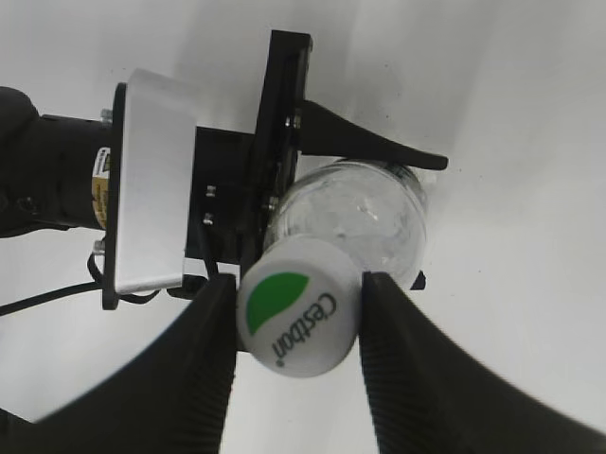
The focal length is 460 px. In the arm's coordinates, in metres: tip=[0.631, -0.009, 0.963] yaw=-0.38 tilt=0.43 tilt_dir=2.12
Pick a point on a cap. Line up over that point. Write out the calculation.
Cap: pixel (298, 321)
Spot straight below the gripper: (301, 306)
Error right in the image: about 0.002 m
Error up in the image: about 0.000 m
Image right, in the arm's axes = (cos(yaw), sin(yaw)) = (cos(-0.38), sin(-0.38)) = (0.929, -0.371)
Image up, in the arm's axes = (-sin(yaw), cos(yaw)) = (0.371, 0.929)
Move = error right * image right + error up * image up = 0.002 * (0.929, -0.371) + 0.000 * (0.371, 0.929) = (0.002, -0.001) m
New position = tip + move = (0.631, -0.009) + (0.002, -0.001) = (0.633, -0.010) m
Distance to move = sqrt(0.002^2 + (-0.001)^2) = 0.002 m
Lined up before moving (within 0.02 m)? 0.002 < 0.02, so yes
